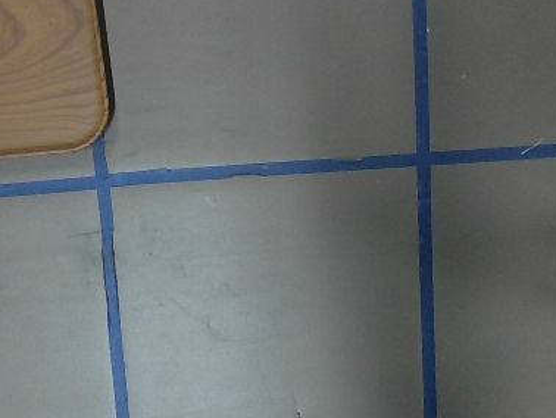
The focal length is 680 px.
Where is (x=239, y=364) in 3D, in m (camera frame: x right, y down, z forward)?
(-0.030, 0.121, 0.521)

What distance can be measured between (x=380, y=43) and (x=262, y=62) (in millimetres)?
87

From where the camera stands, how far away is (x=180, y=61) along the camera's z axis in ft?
1.666

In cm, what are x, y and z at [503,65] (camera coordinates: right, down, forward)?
(16.4, -10.4, 51.6)

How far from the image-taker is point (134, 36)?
506 mm

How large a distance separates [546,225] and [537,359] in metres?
0.103

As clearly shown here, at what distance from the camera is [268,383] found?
0.523m

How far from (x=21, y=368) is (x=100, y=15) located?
275 mm

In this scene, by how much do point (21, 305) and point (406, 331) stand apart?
298mm

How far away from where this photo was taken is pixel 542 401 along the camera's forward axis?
0.530 metres

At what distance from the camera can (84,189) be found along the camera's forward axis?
0.510 m

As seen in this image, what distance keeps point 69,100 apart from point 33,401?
235mm

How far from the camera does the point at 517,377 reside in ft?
1.734

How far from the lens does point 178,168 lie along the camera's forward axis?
512mm

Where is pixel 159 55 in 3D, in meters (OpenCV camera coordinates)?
(-0.087, -0.113, 0.507)

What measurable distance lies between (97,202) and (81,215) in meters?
0.016

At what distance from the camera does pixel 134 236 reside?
1.684ft

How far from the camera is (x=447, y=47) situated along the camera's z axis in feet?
1.685
